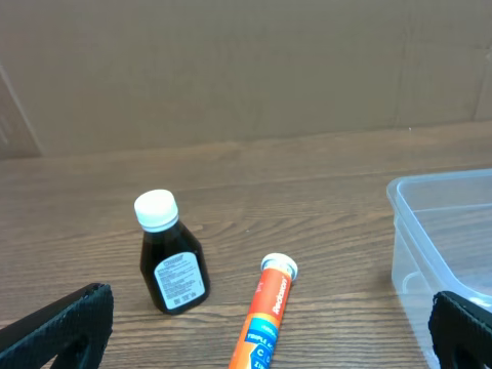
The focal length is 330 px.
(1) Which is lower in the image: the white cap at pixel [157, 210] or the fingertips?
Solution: the fingertips
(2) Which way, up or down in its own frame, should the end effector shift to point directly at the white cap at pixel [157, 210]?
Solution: down
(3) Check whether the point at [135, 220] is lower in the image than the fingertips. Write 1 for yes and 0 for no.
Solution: 0
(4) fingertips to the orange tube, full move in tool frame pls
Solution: 0.007 meters left, 0.130 meters down and 0.098 meters forward
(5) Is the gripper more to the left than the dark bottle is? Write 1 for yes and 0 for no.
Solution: 0
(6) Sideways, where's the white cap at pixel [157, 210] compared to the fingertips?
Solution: 0.086 meters left
